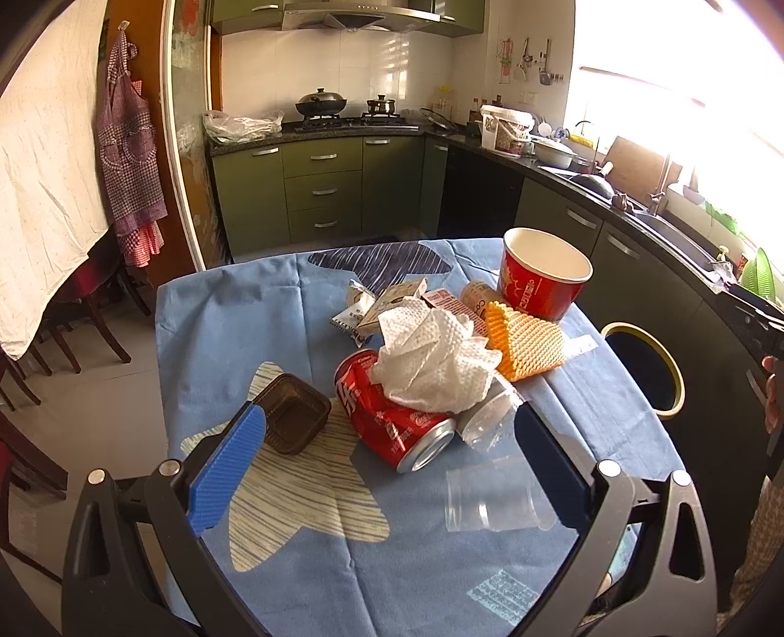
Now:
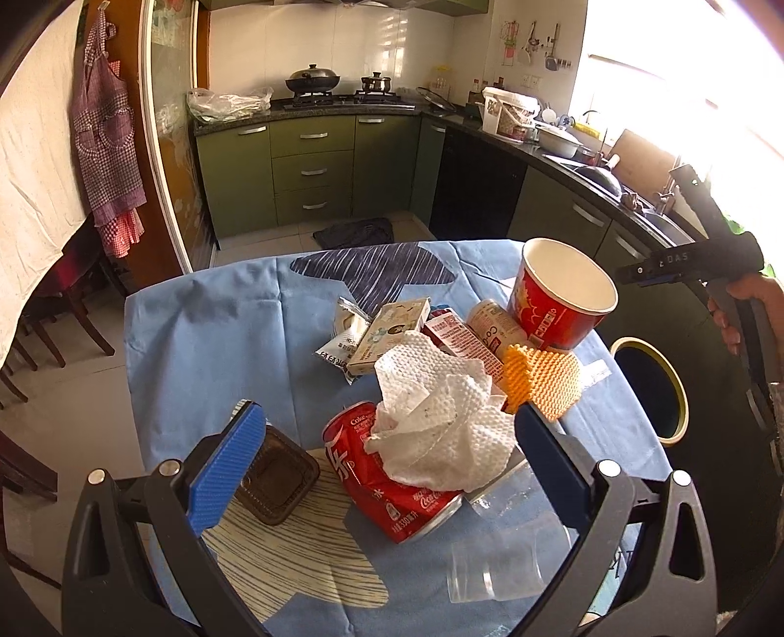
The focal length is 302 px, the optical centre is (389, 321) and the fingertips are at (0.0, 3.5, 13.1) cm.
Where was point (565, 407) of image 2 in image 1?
[549, 365]
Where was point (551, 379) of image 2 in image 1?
[531, 335]
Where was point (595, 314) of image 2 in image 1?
[570, 282]
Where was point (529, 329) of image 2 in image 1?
[514, 302]
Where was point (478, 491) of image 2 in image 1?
[466, 415]
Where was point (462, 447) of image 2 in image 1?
[449, 373]
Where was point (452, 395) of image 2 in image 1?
[436, 322]
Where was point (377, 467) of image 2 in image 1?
[379, 396]
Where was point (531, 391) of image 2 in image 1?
[510, 337]
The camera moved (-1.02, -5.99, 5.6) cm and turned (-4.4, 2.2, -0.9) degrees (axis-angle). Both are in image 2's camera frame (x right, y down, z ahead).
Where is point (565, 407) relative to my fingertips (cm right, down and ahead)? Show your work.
Same point in image 1: (549, 365)
Lens distortion: too large to triangulate
Depth by eye: about 25.2 cm
Right of the camera: about 17.4 cm
Down from the camera: about 8.5 cm
Offset = (right, down, depth) - fingertips = (17.4, 8.5, 25.2) - (0.0, 3.5, 13.1) = (17.4, 5.0, 12.1) cm
If I closed now, would that point be between the fingertips? no
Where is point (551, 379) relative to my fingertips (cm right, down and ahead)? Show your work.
Same point in image 1: (531, 335)
Lens distortion: too large to triangulate
Depth by eye: about 24.4 cm
Right of the camera: about 14.9 cm
Down from the camera: about 5.4 cm
Offset = (right, down, depth) - fingertips = (14.9, 5.4, 24.4) - (0.0, 3.5, 13.1) = (14.9, 1.9, 11.3) cm
If I closed now, would that point be between the fingertips? no
